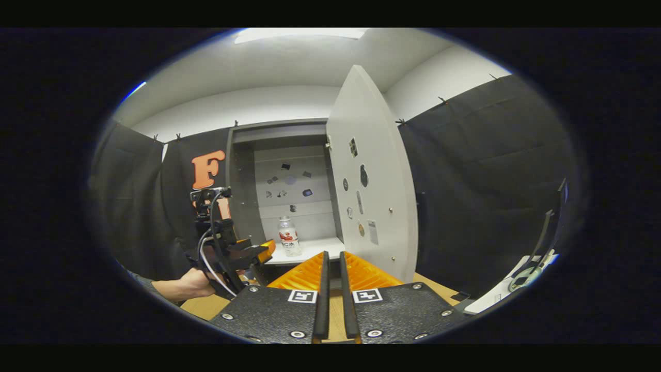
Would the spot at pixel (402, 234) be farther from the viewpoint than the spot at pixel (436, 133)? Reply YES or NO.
NO
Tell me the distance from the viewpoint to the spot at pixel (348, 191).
~38.0 centimetres
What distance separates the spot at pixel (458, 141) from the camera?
~85.8 centimetres
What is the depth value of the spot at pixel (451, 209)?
~90.7 centimetres
